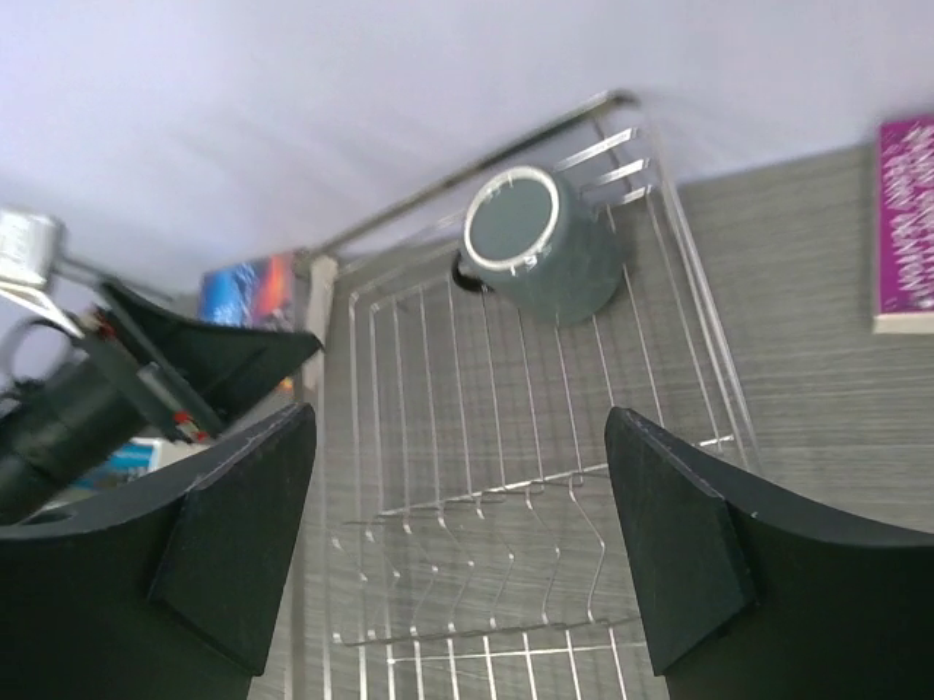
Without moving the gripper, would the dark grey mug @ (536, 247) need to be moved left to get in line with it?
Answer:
Yep
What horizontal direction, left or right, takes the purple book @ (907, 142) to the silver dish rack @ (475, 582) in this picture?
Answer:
Left
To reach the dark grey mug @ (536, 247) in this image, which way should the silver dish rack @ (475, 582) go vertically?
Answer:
Up
